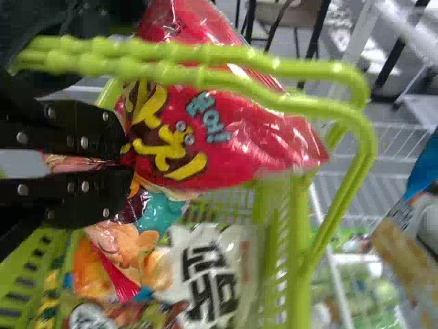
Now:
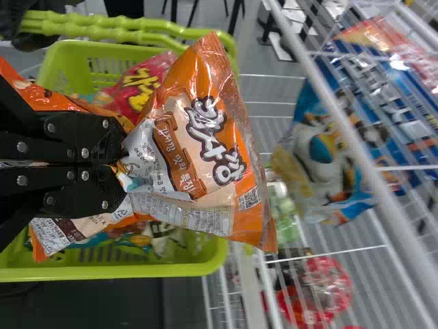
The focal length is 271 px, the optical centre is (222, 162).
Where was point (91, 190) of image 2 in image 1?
on the gripper
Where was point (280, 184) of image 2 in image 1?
[377, 260]
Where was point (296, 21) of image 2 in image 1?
[375, 61]
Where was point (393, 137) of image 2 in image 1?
out of view
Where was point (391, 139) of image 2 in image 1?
out of view
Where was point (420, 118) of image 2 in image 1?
out of view
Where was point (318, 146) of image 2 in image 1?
out of view
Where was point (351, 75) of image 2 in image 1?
out of view
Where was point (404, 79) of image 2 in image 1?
out of view
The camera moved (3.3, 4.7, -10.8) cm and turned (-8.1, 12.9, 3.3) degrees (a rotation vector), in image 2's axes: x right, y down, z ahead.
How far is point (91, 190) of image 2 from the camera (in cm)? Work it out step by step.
In image 1: it moves with the camera, so can't triangulate
Depth ≈ 13.6 cm
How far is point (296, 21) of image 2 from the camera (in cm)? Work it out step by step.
In image 1: (375, 61)
Lens distortion: small
Without the rotation = (375, 61) rotated by (8.1, -12.9, -3.3) degrees = (303, 20)
Shift in x = 303 - 296 = 7 px, too small to triangulate
Depth ≈ 248.6 cm
